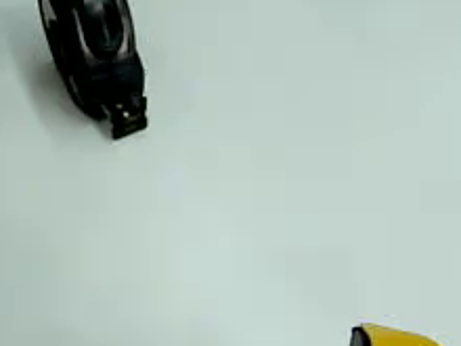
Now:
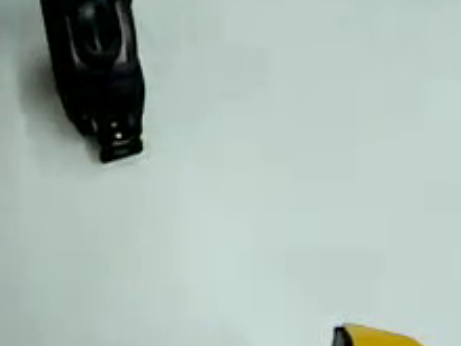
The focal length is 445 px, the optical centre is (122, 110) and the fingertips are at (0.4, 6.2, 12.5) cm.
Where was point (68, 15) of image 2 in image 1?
[76, 12]
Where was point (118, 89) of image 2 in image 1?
[120, 75]
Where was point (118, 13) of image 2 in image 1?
[119, 9]
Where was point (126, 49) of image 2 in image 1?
[127, 40]
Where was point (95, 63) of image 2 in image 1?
[102, 54]
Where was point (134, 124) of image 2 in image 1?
[138, 104]
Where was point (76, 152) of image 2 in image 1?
[88, 132]
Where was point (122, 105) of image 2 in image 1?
[125, 89]
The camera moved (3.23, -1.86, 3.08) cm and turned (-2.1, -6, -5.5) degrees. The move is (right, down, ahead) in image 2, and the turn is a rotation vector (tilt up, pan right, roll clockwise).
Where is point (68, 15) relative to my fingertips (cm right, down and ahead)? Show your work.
In image 1: (76, 12)
Lens distortion: small
Corrected for the turn = (76, 12) rotated by (2.1, 6, 5.5) degrees = (133, -7)
Parallax in x = 133 − 68 = 65 px
Pixels from centre = 133 − 122 = 11 px
Depth = (focal length × move right − pixels from centre × move ahead) ÷ parallax = (445 × 3.23 − 11 × 3.08) ÷ 65 = (1437.35 − 33.88) ÷ 65 = 1403.47 ÷ 65 = 21.6 cm
Right of the camera = (x − centre x) × depth ÷ focal length = (68 − 122) × 21.6 ÷ 445 = -2.6 cm
Down from the camera = (y − centre y) × depth ÷ focal length = (15 − 110) × 21.6 ÷ 445 = -4.6 cm
Offset = (right, down, depth) − fingertips = (-2.6, -4.6, 21.6) − (0.4, 6.2, 12.5) = (-3.0, -10.8, 9.1) cm
Would closing now pinch that exact spot? no
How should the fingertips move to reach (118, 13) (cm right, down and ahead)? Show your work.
In image 1: (119, 9)
Lens distortion: small
Corrected for the turn = (119, 9) rotated by (2.1, 6, 5.5) degrees = (177, -7)
Parallax in x = 177 − 118 = 59 px
Pixels from centre = 177 − 122 = 55 px
Depth = (focal length × move right − pixels from centre × move ahead) ÷ parallax = (445 × 3.23 − 55 × 3.08) ÷ 59 = (1437.35 − 169.4) ÷ 59 = 1267.95 ÷ 59 = 21.5 cm
Right of the camera = (x − centre x) × depth ÷ focal length = (118 − 122) × 21.5 ÷ 445 = -0.2 cm
Down from the camera = (y − centre y) × depth ÷ focal length = (13 − 110) × 21.5 ÷ 445 = -4.7 cm
Offset = (right, down, depth) − fingertips = (-0.2, -4.7, 21.5) − (0.4, 6.2, 12.5) = (-0.6, -10.9, 9.0) cm
Would closing now pinch that exact spot? no
